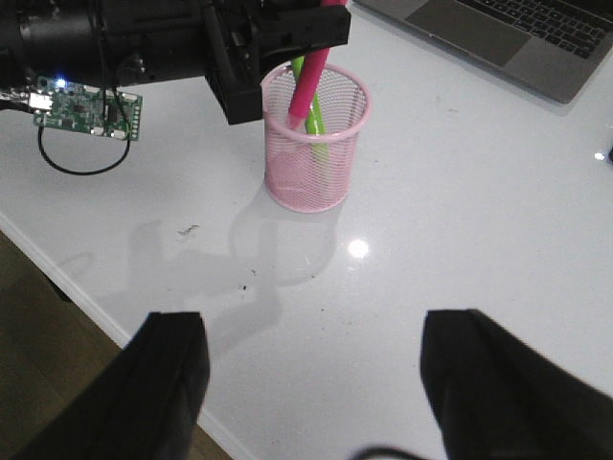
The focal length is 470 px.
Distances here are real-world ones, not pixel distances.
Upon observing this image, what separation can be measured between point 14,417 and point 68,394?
0.370 feet

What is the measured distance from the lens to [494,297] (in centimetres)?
38.7

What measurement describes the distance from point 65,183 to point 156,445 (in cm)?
41.2

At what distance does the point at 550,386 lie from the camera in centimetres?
8.0

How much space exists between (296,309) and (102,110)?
0.651 feet

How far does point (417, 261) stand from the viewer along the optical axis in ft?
1.324

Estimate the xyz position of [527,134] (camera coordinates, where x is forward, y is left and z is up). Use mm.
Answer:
(500, -235, 89)

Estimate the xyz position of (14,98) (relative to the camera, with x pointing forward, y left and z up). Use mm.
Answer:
(257, 156, 65)

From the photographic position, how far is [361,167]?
46.2 centimetres

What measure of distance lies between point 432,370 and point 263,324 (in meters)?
0.270

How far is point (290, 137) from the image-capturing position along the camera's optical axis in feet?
1.135

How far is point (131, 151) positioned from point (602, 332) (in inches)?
17.26

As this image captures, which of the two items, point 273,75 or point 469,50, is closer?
point 273,75

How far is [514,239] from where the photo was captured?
1.384 ft

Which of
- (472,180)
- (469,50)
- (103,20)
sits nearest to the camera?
(103,20)

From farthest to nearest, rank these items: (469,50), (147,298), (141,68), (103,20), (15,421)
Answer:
1. (15,421)
2. (469,50)
3. (147,298)
4. (141,68)
5. (103,20)

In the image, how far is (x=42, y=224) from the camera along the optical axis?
0.405m

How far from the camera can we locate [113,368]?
0.299ft

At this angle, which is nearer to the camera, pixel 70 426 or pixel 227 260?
pixel 70 426

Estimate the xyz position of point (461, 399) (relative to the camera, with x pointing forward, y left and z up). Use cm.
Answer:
(8.6, -2.9, -3.3)

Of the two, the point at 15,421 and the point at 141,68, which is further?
the point at 15,421

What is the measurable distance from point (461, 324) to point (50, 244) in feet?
1.244

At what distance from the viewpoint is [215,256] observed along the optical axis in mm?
396
